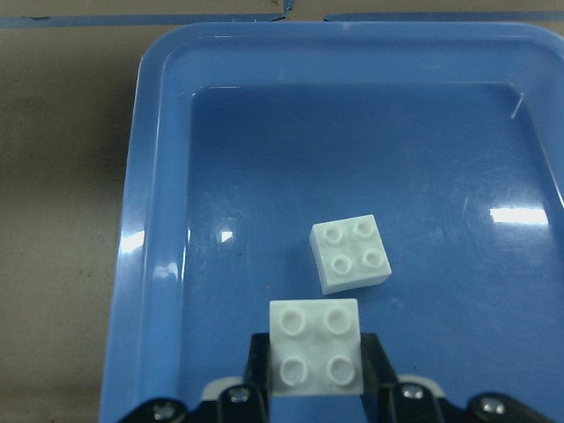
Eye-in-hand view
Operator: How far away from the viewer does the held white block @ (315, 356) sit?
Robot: about 14.3cm
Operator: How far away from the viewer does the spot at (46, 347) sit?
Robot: about 19.6cm
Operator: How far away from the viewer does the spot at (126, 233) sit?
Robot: about 18.9cm
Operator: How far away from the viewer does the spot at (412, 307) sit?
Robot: about 21.0cm
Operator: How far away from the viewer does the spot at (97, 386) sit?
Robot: about 19.0cm
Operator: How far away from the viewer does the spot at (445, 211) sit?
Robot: about 23.3cm
